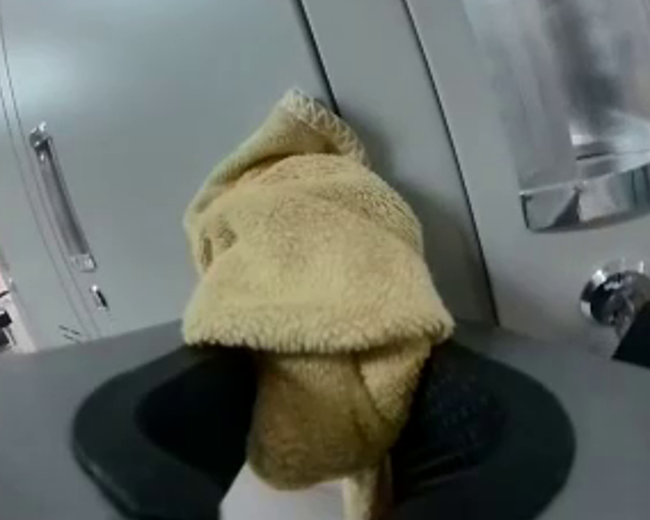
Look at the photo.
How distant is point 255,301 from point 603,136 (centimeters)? 8.8 cm
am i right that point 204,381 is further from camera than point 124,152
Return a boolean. false
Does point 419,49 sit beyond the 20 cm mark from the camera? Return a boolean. false
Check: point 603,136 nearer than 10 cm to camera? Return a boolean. true
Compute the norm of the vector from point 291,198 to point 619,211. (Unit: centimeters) 8.3 cm
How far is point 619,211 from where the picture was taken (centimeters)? 6.9 cm
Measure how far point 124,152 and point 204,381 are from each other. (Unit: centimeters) 12.9 cm
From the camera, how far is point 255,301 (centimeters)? 8.0 cm
